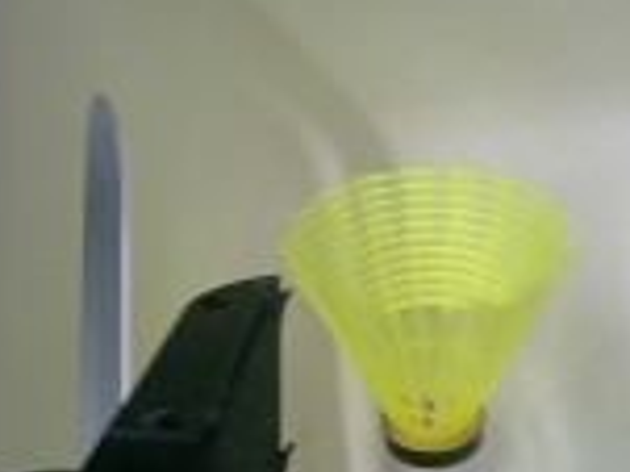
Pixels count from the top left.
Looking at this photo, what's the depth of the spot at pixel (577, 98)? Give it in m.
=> 0.280 m
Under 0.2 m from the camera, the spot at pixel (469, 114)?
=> nope
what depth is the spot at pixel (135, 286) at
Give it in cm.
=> 19.6 cm
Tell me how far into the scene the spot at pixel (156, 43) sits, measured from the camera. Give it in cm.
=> 21.2 cm
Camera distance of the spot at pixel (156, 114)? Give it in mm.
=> 214 mm
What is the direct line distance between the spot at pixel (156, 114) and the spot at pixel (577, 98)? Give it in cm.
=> 13.6 cm
